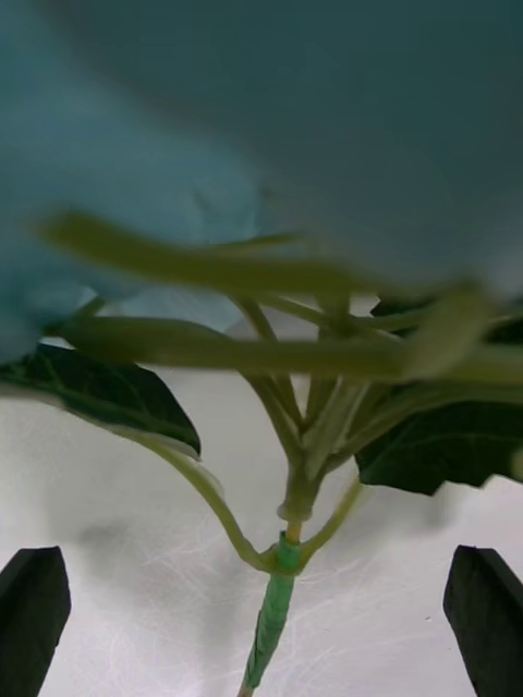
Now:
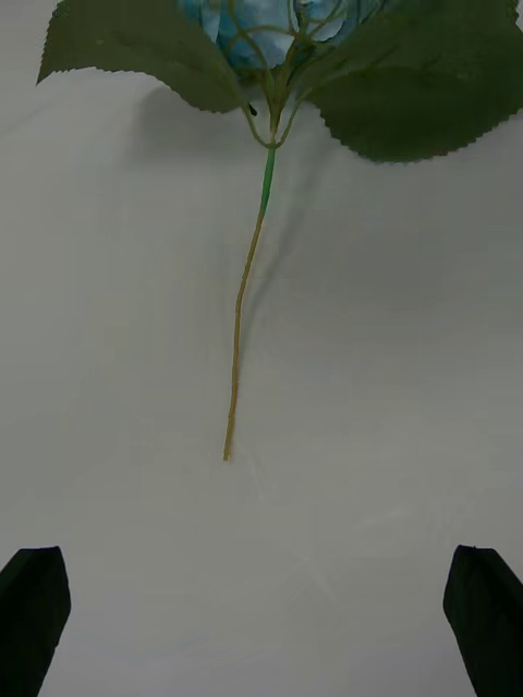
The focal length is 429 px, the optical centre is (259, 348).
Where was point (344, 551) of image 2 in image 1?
out of view
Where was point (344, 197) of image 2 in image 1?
out of view
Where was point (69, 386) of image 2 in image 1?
out of view
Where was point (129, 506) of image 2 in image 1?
out of view
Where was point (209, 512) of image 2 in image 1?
out of view
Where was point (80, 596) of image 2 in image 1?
out of view
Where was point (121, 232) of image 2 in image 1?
out of view
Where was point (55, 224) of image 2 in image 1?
out of view
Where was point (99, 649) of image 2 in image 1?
out of view
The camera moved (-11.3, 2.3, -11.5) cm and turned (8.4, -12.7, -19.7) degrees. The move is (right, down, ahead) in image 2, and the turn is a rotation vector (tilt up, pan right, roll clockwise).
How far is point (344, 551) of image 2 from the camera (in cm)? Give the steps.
Same point in image 1: out of view, so can't triangulate
Depth by eye: about 24.6 cm
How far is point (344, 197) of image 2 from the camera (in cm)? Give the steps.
Same point in image 1: out of view, so can't triangulate
Depth by eye: about 23.0 cm
